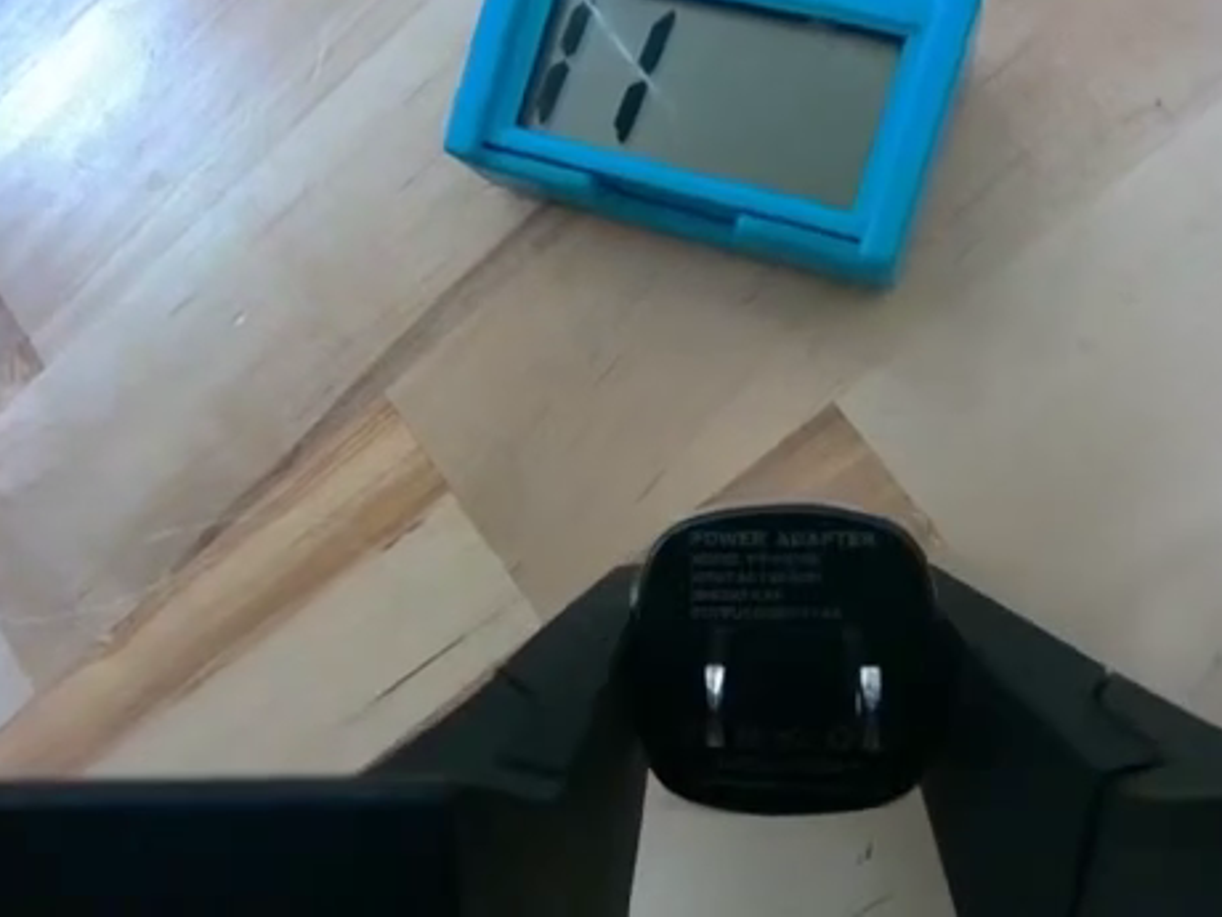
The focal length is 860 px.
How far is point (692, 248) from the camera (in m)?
0.119
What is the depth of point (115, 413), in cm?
14.0
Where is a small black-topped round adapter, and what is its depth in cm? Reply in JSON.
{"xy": [790, 633], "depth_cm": 8.1}
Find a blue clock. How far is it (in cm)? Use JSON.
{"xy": [707, 97], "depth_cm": 10.5}
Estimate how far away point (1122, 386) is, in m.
0.107
